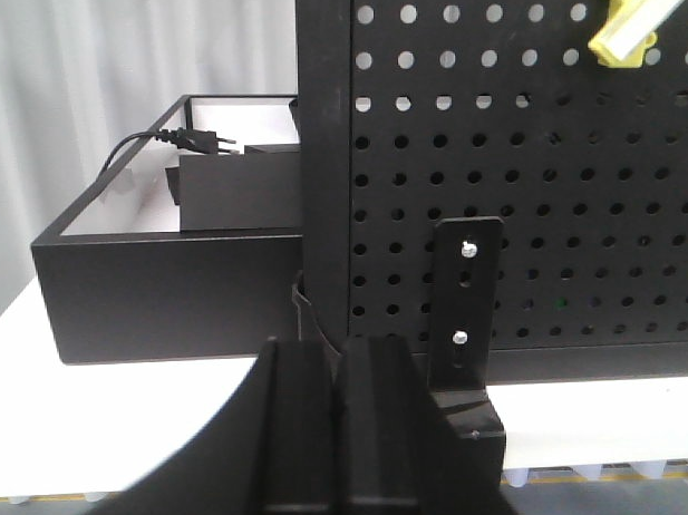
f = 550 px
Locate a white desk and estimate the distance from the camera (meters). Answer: (124, 440), 0.25m
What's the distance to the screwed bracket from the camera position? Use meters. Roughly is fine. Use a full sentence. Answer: Relative to the camera, the screwed bracket sits at a depth of 0.26m.
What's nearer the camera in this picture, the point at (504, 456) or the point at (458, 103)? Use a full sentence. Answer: The nearer to the camera, of the point at (504, 456) and the point at (458, 103), is the point at (458, 103).
